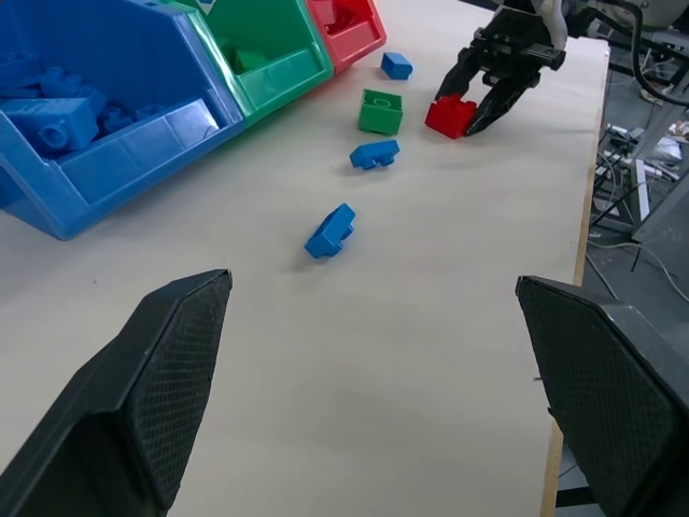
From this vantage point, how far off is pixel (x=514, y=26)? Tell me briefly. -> 34.5 centimeters.
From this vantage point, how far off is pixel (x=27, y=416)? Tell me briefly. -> 15.0 centimeters.
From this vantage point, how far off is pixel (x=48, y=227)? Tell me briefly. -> 18.8 centimeters.
